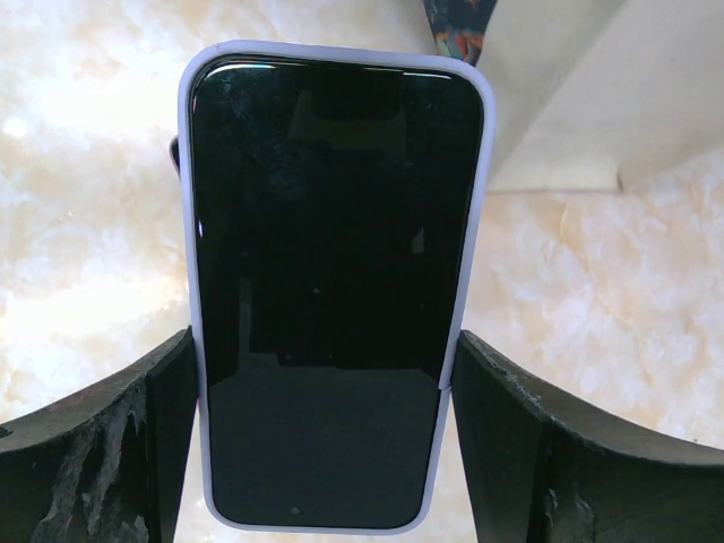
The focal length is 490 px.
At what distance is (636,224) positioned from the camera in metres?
0.395

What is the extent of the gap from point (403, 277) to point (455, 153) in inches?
1.32

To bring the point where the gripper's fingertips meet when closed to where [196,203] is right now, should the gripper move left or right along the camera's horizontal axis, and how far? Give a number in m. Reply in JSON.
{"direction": "left", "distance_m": 0.030}

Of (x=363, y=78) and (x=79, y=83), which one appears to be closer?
(x=363, y=78)

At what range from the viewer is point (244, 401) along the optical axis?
0.140 metres

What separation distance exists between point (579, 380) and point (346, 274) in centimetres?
30.3

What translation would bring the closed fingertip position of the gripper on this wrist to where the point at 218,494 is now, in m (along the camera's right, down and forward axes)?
(-0.036, 0.050, 0.005)

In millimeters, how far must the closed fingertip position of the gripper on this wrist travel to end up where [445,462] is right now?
228

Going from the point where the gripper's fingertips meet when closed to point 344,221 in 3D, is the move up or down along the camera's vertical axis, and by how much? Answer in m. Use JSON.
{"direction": "up", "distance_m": 0.034}

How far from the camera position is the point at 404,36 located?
36.4cm

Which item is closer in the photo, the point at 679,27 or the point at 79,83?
the point at 679,27

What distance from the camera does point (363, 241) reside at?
124mm

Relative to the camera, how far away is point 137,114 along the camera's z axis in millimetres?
313

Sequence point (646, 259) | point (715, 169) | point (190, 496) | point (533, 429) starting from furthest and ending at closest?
point (715, 169) → point (646, 259) → point (190, 496) → point (533, 429)

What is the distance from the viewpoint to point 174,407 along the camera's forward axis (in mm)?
113

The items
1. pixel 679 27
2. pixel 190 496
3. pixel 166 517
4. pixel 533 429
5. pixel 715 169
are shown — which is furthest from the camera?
pixel 715 169

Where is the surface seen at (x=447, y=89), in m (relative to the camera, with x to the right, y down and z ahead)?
(0.019, -0.041, 0.112)

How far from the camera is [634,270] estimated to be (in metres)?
0.390

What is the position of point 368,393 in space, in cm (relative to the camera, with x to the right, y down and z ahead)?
(0.2, 3.5, 14.1)

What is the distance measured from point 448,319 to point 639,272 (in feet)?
1.060

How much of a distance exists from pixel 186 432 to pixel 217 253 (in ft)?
0.151

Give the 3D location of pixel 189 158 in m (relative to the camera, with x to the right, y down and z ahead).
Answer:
(-0.041, -0.027, 0.115)

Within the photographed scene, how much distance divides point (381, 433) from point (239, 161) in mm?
88

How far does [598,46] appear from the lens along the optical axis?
0.218 m

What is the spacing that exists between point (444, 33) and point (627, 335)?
26.1 cm

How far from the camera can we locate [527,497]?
3.48 inches

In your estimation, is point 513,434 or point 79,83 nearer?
point 513,434
